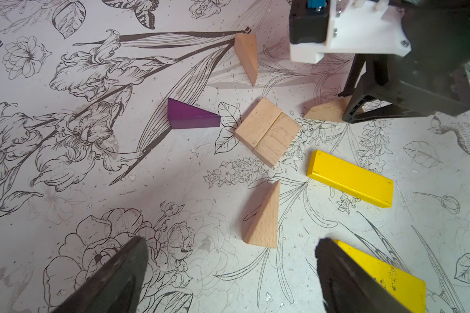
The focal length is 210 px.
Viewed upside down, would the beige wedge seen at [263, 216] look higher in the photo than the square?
yes
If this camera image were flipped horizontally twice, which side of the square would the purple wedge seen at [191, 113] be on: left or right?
left
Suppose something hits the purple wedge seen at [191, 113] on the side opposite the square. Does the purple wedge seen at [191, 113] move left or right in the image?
right
